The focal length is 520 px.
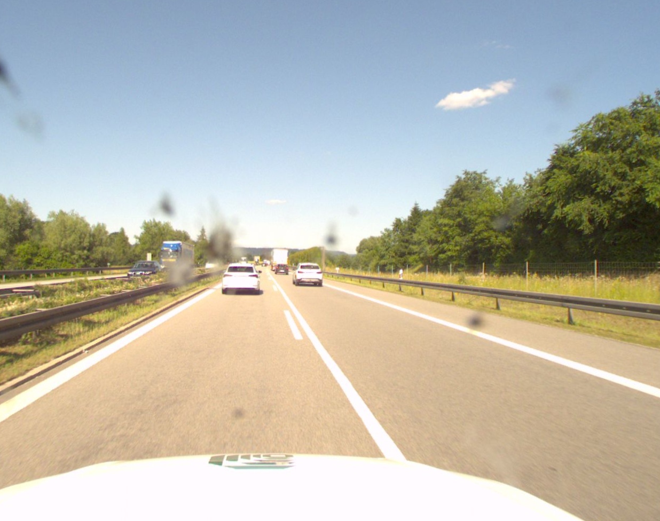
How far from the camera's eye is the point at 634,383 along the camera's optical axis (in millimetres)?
7184

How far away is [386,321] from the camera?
13.6 m

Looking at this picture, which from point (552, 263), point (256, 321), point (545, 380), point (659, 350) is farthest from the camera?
point (552, 263)

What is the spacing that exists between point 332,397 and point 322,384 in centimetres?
61

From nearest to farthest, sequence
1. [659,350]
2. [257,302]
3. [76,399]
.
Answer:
[76,399] < [659,350] < [257,302]

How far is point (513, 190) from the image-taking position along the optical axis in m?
80.3

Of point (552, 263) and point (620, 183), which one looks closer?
point (620, 183)

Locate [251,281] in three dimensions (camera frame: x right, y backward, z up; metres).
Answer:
(-3.42, -21.31, -0.86)

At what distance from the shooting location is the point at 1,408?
4.86m

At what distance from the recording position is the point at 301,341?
972 cm

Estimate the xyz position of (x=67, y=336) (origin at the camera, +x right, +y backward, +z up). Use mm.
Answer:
(-4859, -8858, -1385)

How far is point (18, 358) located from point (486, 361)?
22.7 feet

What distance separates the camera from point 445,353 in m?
8.91

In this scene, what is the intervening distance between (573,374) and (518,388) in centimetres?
142

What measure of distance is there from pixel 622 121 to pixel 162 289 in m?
47.9

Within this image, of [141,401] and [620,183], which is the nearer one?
[141,401]

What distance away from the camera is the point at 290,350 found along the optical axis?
344 inches

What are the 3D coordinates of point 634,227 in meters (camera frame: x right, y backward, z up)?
(26.18, -51.14, 2.87)

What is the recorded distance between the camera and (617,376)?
7549 millimetres

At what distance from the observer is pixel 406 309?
17.3 m

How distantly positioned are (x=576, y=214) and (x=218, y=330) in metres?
48.4

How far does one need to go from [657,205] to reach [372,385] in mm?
47880

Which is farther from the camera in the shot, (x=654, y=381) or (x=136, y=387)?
(x=654, y=381)
